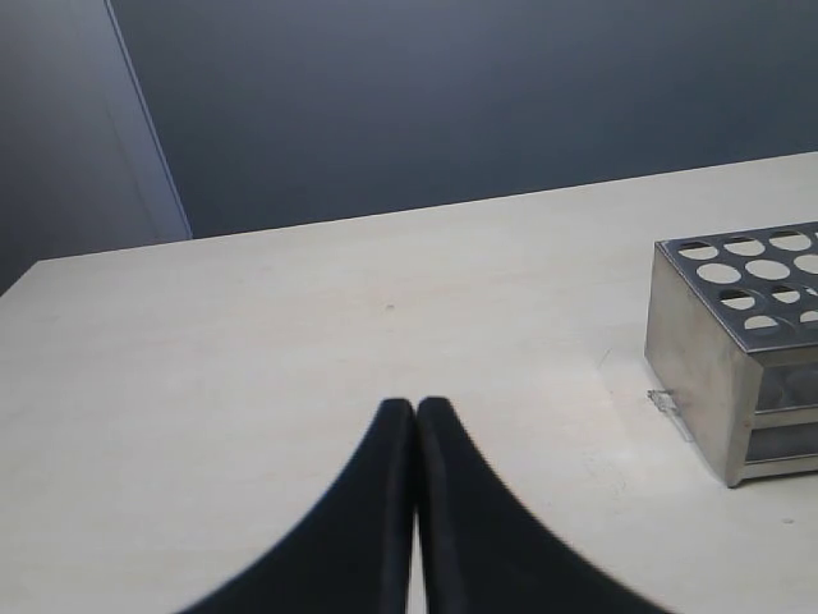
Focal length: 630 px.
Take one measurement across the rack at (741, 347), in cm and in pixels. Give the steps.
True size ≈ 15.4 cm
Edge pixels: (731, 233), (731, 486)
Apparent size = 486 − 233 = 253 px
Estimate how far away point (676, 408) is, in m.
0.39
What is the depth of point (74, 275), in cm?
67.9
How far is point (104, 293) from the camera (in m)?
0.63
